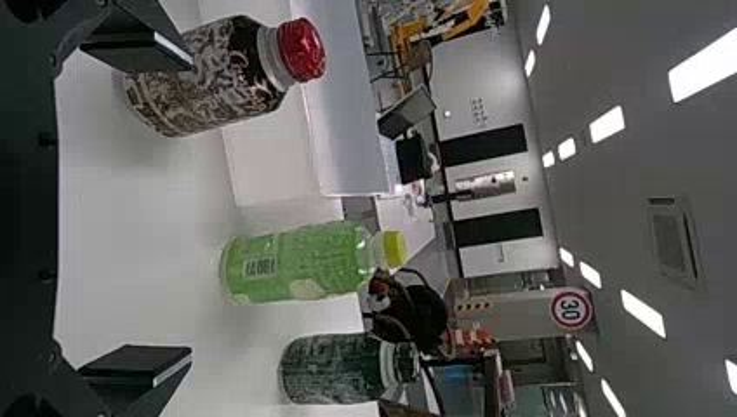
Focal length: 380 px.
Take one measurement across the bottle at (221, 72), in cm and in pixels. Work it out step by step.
Real span: about 13.0 cm
Endpoints: (129, 100), (320, 43)
Span in pixels = sqrt((320 - 129)^2 + (100 - 43)^2) = 199 px
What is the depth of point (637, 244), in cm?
448.7
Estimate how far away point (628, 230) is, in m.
4.686
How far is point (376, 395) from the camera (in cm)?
34.7
